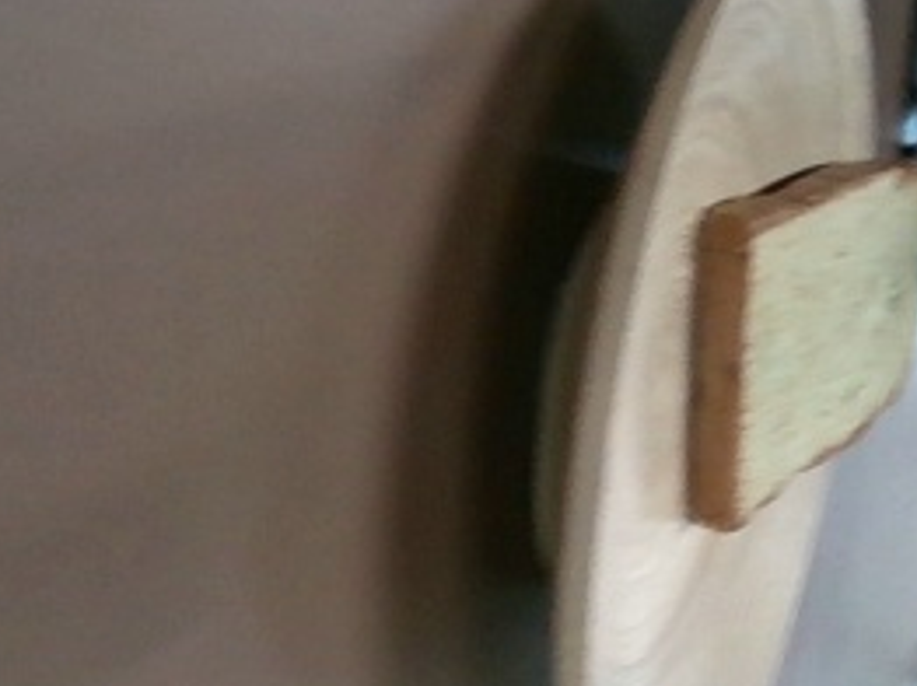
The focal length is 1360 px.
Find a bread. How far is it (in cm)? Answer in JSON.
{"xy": [806, 267], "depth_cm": 41.2}
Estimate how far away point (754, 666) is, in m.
0.524
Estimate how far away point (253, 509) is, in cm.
26.2
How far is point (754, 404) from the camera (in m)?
0.397
